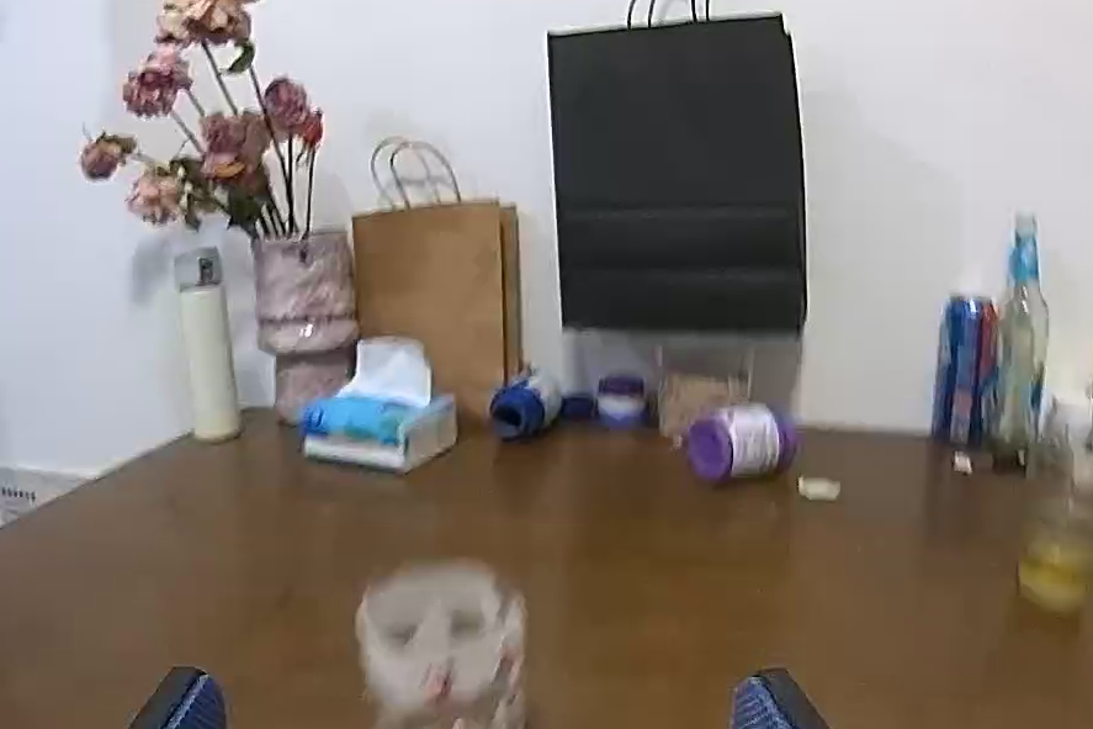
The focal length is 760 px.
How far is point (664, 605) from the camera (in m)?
0.48
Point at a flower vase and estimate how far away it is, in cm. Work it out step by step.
Position in the image: (308, 327)
Edges: (257, 331), (356, 323)
Apparent size = √((356 − 257)² + (331 − 323)²) = 99 px
Actual size ≈ 12.4 cm
Depth = focal length × actual size ÷ apparent size = 760 × 12.4 ÷ 99 = 95.2 cm
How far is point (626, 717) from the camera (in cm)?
37.0
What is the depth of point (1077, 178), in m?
0.63
